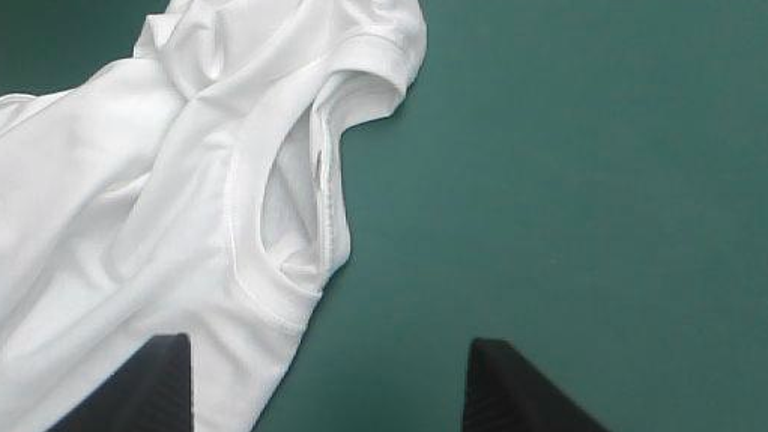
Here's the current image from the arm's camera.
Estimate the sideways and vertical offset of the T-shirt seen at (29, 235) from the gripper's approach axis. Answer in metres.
Move 0.160 metres to the left and 0.091 metres down.
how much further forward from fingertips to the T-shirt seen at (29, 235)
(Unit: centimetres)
It's 26.8 centimetres.
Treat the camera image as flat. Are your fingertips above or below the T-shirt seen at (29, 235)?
In the camera image, the fingertips are below the T-shirt seen at (29, 235).
